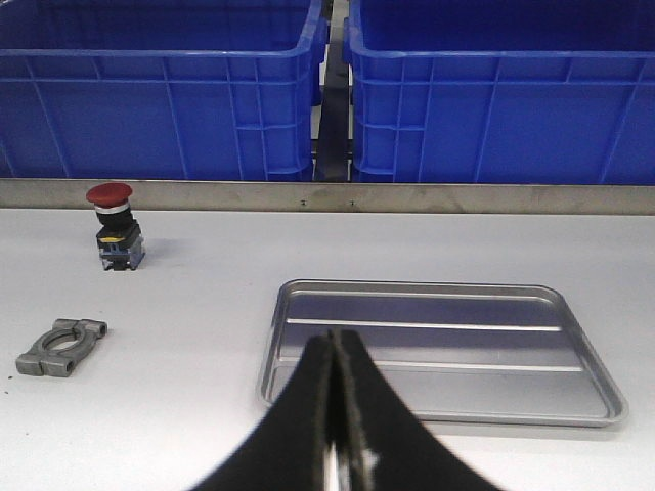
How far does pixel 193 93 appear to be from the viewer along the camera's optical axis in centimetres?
52.3

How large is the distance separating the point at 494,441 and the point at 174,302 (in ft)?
0.893

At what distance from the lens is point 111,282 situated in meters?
0.461

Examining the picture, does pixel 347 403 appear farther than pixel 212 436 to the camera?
No

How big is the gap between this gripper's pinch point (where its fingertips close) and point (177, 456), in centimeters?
22.5

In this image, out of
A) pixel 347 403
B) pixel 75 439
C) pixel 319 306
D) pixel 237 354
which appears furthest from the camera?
pixel 319 306

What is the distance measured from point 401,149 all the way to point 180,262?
26.1cm

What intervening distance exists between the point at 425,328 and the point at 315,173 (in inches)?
10.32

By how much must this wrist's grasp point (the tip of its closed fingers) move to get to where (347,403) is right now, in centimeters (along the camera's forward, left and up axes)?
(-3.3, -0.1, 0.4)

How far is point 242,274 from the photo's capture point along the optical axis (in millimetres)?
472

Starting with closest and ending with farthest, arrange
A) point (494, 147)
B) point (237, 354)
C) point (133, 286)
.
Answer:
1. point (237, 354)
2. point (133, 286)
3. point (494, 147)

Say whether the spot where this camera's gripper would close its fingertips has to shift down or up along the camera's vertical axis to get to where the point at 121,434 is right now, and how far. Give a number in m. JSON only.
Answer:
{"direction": "down", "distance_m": 0.092}

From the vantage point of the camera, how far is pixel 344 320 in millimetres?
405

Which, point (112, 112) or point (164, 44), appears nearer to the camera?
point (112, 112)

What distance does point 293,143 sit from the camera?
0.555 metres

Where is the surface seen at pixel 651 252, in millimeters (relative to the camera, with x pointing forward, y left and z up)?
(500, -321, -18)

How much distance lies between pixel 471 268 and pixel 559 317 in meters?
0.094

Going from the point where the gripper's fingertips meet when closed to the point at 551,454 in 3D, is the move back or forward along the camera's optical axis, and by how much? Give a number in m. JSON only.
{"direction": "forward", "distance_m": 0.180}

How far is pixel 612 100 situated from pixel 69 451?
0.546 metres

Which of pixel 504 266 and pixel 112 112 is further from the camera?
pixel 112 112

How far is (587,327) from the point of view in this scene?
0.400m

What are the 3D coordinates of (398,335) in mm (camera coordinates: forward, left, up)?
(389, -57, -78)

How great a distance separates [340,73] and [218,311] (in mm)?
559

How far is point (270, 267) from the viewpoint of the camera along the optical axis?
482 millimetres

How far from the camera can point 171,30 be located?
0.778 m

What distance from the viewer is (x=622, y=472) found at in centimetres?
28.6

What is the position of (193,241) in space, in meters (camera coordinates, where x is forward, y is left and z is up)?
(0.527, 0.136, -0.008)
